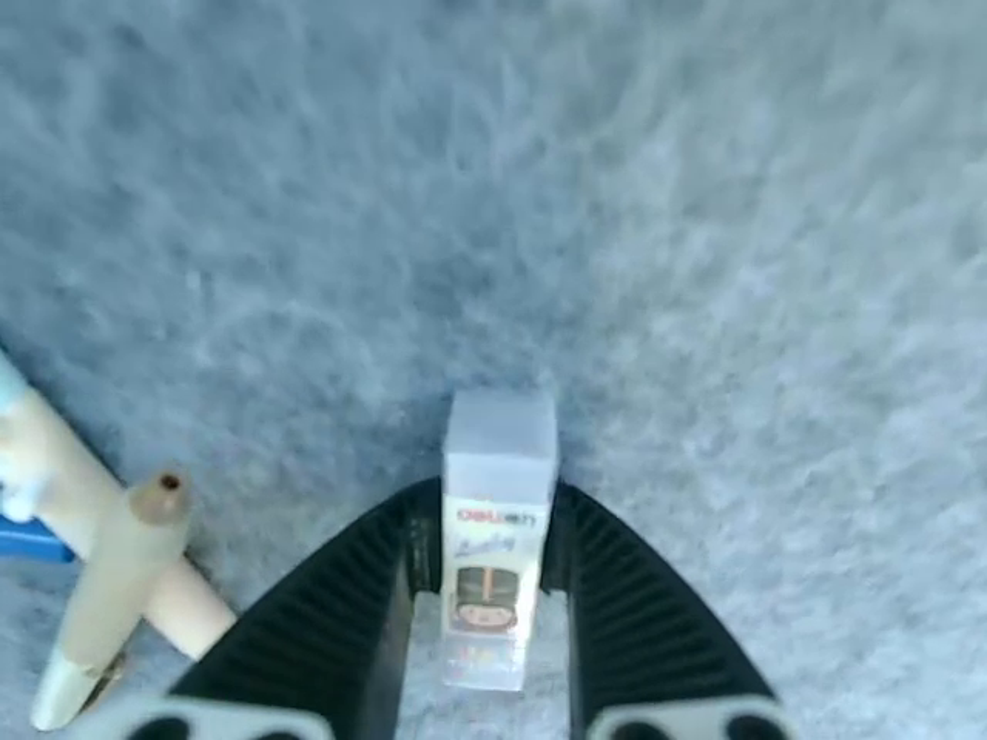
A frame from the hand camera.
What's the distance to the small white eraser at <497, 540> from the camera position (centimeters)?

10.8 cm

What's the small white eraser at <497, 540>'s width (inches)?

0.6 in

